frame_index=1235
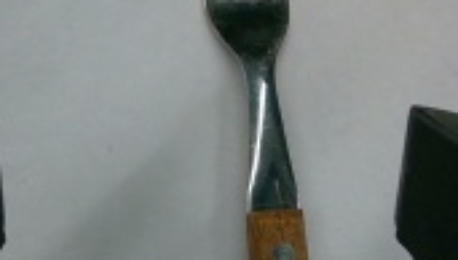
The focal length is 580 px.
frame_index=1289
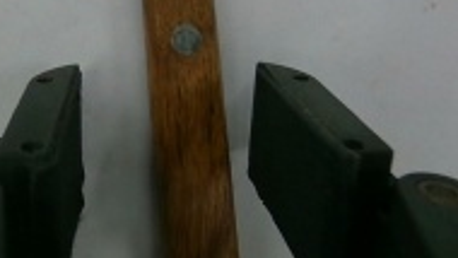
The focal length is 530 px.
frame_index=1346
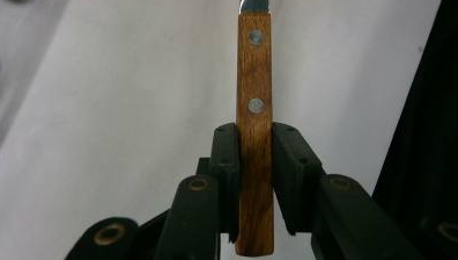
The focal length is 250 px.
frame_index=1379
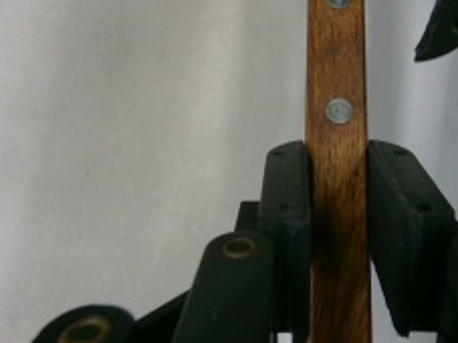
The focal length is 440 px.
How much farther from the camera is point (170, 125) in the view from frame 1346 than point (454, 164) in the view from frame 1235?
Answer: 0.061m
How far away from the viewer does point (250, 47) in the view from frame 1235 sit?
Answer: 0.162m
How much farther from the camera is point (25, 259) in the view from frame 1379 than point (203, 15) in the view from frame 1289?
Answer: 0.071m
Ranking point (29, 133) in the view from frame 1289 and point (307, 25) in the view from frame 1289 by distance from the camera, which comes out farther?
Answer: Point (307, 25) in the view from frame 1289
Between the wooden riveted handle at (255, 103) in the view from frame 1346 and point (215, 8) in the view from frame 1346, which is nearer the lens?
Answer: The wooden riveted handle at (255, 103) in the view from frame 1346
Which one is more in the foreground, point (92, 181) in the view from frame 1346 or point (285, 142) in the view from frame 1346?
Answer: Point (285, 142) in the view from frame 1346
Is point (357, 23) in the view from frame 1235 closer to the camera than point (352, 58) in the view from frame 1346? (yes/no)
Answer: No
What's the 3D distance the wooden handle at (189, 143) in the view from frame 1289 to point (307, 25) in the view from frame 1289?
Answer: 0.038m
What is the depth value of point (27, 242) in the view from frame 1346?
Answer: 0.146m
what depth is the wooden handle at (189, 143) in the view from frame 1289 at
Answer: 0.108m
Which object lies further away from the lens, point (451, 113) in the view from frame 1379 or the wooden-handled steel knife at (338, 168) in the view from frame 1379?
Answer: Point (451, 113) in the view from frame 1379
